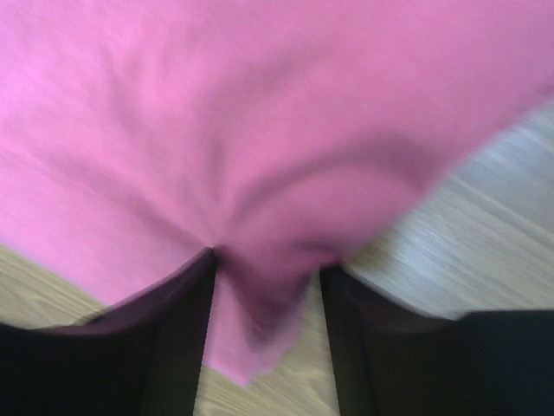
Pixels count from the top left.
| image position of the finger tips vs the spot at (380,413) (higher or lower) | higher |
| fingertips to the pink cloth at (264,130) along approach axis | 0.8in |
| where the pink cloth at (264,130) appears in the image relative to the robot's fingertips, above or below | above |
